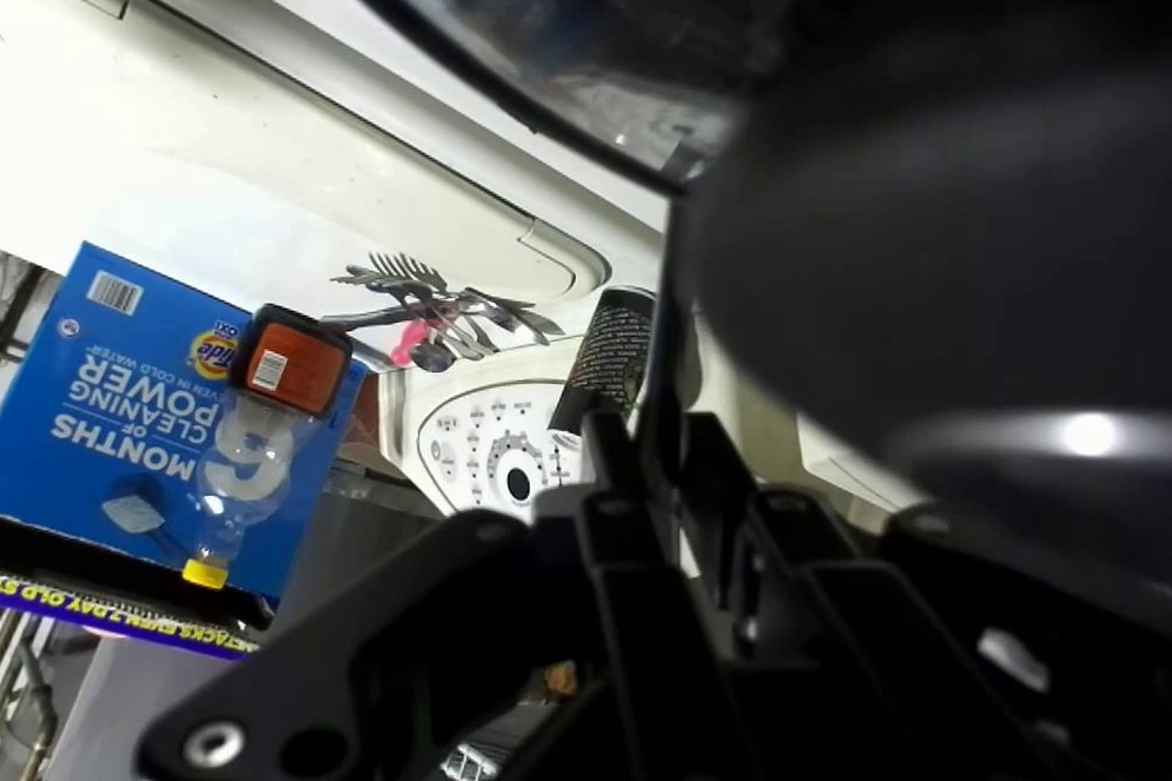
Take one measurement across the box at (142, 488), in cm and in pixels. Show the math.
True size ~ 30.8 cm
Edge pixels: (84, 623), (223, 303)
Apparent size = sqrt((223 - 84)**2 + (623 - 303)**2) = 349 px
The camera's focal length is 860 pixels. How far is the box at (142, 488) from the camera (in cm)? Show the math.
Distance from the camera = focal length * true size / apparent size = 860 * 30.8 / 349 = 75.9 cm
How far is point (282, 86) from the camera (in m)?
0.381
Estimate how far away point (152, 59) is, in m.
0.381
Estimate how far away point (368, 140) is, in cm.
40.2
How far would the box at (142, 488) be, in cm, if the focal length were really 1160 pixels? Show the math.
Distance from the camera = focal length * true size / apparent size = 1160 * 30.8 / 349 = 102.4 cm
